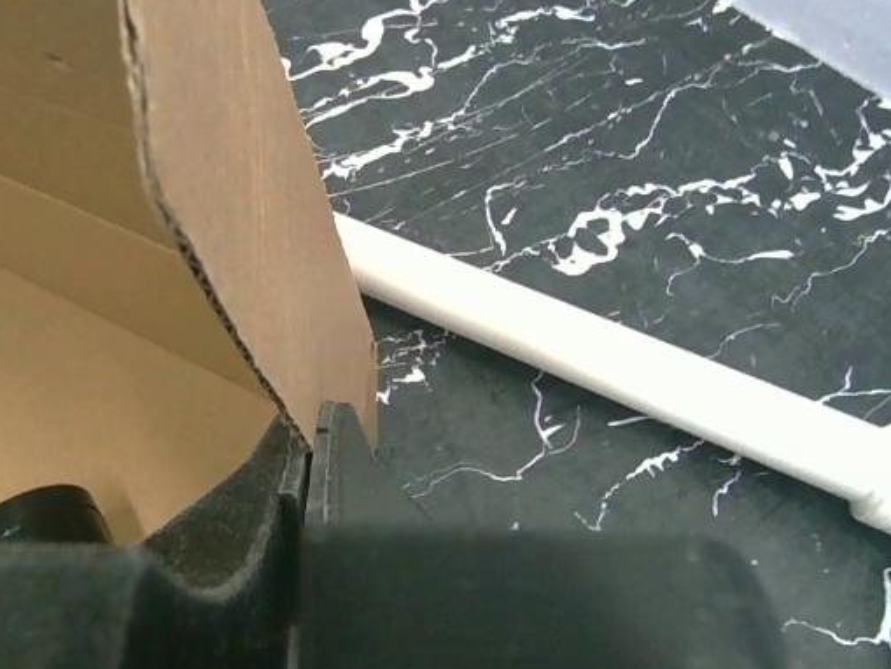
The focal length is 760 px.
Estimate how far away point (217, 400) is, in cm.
27.4
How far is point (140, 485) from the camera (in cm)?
25.8
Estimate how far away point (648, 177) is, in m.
0.339
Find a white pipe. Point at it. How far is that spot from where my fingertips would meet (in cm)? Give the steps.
Where the fingertips would meet: pixel (314, 415), depth ≈ 14.9 cm
White pipe: pixel (772, 426), depth ≈ 24.2 cm
Ahead = object depth - fingertip depth = 24.2 - 14.9 = 9.3 cm
Right of the fingertips ≈ 14.2 cm
Down from the fingertips ≈ 1.5 cm
Distance = √(ahead² + right² + down²) = √(9.3² + 14.2² + 1.5²) = 17.0 cm
